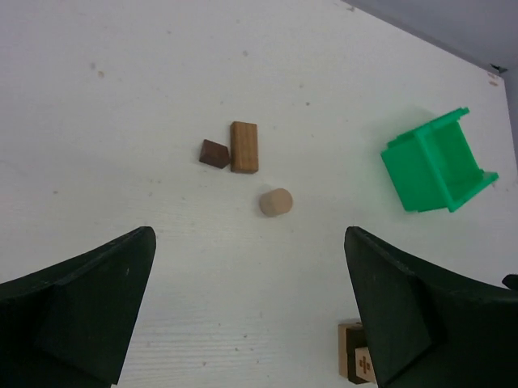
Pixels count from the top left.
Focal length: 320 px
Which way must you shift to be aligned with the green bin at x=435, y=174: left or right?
Right
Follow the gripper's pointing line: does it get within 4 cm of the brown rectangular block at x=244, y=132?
No
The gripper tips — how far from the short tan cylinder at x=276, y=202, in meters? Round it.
0.21 m
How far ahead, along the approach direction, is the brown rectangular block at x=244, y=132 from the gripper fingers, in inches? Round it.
9 in
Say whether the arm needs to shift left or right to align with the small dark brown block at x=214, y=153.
Left
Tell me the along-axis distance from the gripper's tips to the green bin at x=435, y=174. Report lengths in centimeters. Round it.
22 cm
